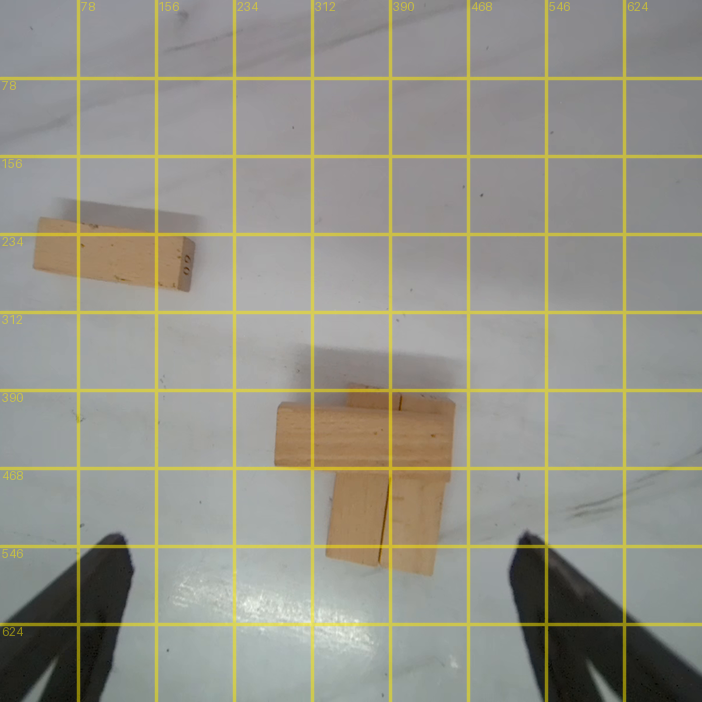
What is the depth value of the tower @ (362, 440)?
16.7 cm
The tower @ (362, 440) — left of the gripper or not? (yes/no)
no
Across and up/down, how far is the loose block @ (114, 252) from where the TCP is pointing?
left: 9.7 cm / up: 3.4 cm
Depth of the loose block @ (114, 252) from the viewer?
19.1 cm
